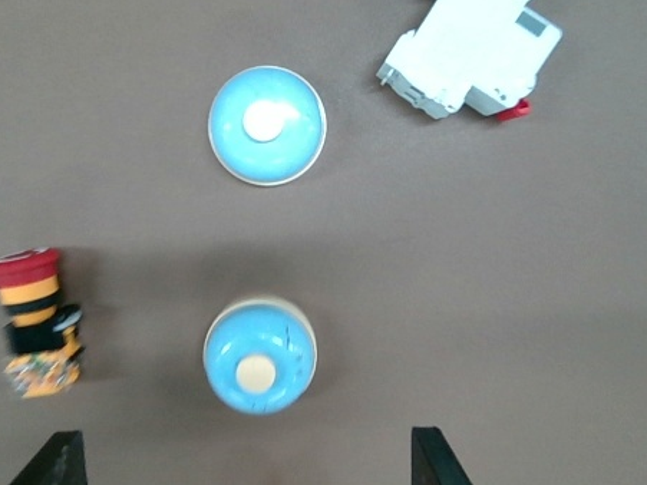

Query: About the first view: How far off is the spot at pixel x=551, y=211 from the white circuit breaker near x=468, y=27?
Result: 11.4 centimetres
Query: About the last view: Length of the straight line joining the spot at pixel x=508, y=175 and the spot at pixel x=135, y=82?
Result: 21.5 centimetres
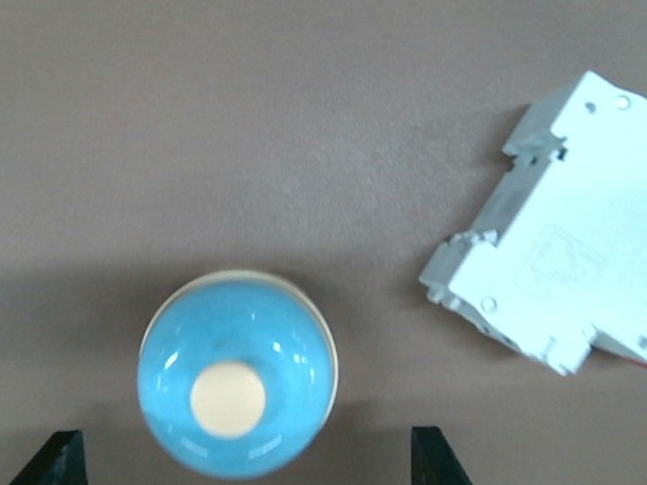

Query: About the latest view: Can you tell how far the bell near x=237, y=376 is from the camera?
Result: 14.5 centimetres
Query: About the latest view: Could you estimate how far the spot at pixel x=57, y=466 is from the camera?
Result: 12.9 centimetres
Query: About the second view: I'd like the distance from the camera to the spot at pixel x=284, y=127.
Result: 18.6 centimetres
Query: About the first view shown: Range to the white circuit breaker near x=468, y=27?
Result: 27.4 centimetres
